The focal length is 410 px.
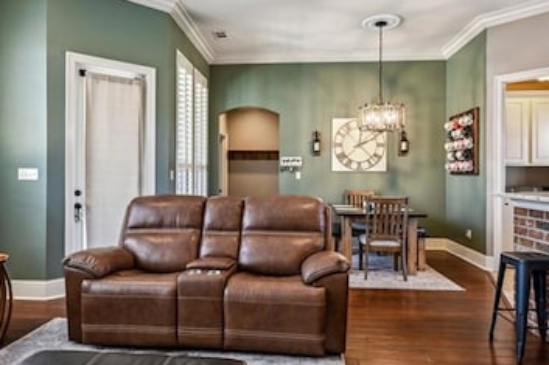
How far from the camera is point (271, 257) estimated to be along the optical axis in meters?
3.13

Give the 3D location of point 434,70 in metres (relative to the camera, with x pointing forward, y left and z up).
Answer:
(6.76, -2.60, 1.84)

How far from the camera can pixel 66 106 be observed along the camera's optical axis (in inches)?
154

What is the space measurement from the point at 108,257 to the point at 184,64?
10.3ft

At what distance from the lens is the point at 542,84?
645 centimetres

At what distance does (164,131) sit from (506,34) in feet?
14.1

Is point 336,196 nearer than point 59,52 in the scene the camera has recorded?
No

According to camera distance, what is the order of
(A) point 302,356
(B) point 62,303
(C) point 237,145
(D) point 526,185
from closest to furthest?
1. (A) point 302,356
2. (B) point 62,303
3. (D) point 526,185
4. (C) point 237,145

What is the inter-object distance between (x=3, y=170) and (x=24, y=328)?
5.13 feet

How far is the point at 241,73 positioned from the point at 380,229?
369 centimetres

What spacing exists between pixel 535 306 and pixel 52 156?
14.0 feet

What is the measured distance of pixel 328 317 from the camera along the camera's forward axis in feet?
8.93

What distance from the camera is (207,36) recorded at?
5871mm

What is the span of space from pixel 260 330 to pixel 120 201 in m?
2.39

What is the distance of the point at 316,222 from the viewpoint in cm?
325

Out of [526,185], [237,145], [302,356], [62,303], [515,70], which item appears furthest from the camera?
[237,145]

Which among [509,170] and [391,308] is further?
[509,170]

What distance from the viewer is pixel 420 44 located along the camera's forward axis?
626 centimetres

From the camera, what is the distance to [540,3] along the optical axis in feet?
15.3

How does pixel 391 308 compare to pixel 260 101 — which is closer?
pixel 391 308

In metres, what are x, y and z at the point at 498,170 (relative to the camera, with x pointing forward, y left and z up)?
(5.19, -2.75, 0.16)

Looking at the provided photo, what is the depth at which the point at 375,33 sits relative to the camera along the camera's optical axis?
18.8 feet

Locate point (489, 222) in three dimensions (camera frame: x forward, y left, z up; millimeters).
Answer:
(5365, -2708, -502)
